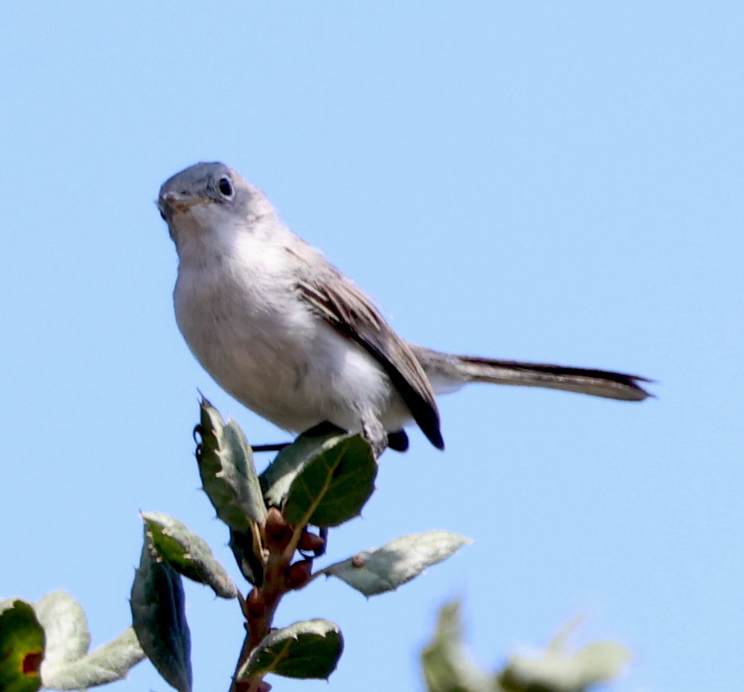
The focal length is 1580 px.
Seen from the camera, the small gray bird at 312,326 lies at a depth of 0.301 m.
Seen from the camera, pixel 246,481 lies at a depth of 0.187 m.
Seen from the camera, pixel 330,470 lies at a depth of 0.186 m.
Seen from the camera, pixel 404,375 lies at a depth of 0.318 m.
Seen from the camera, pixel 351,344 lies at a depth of 0.310 m.
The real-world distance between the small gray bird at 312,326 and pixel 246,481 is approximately 0.116 m.
